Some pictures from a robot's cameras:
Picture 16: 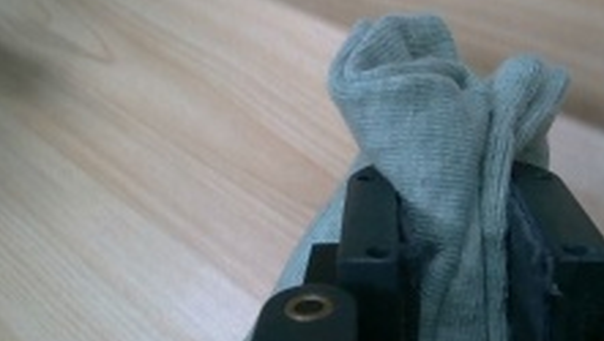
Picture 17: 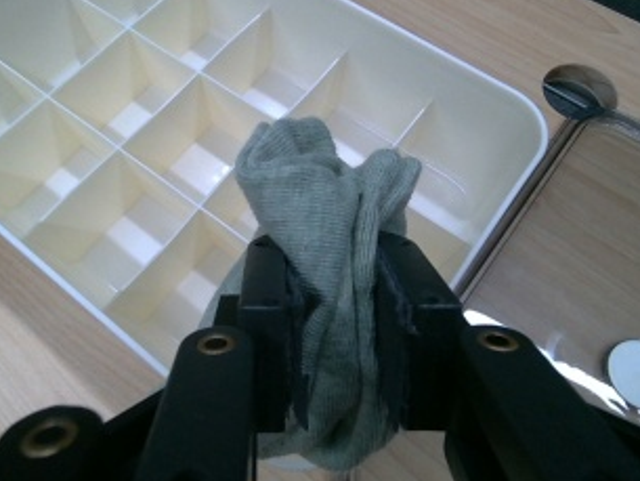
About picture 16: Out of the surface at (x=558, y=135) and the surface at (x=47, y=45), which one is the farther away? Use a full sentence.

Of the surface at (x=558, y=135) and the surface at (x=47, y=45), the more distant from the viewpoint is the surface at (x=47, y=45).

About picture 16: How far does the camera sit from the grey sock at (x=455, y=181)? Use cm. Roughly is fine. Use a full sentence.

The image puts the grey sock at (x=455, y=181) at a depth of 8 cm.

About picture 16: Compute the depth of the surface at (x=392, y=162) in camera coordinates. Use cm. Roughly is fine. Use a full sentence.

The distance between the lens and the surface at (x=392, y=162) is 9 cm.

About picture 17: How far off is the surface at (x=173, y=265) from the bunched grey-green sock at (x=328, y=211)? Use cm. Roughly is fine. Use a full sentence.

A straight line from the bunched grey-green sock at (x=328, y=211) to the surface at (x=173, y=265) would be 17 cm long.

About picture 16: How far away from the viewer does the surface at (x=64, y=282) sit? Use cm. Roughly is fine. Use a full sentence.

From the lens, the surface at (x=64, y=282) is about 23 cm away.

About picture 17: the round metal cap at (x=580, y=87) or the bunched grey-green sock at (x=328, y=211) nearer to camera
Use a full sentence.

For the round metal cap at (x=580, y=87) versus the bunched grey-green sock at (x=328, y=211), closer to the camera is the bunched grey-green sock.

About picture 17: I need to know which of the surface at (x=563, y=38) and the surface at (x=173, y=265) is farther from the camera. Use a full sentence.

Of the surface at (x=563, y=38) and the surface at (x=173, y=265), the more distant from the viewpoint is the surface at (x=563, y=38).

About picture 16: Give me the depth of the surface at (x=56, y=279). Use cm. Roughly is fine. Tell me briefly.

The surface at (x=56, y=279) is at a depth of 23 cm.

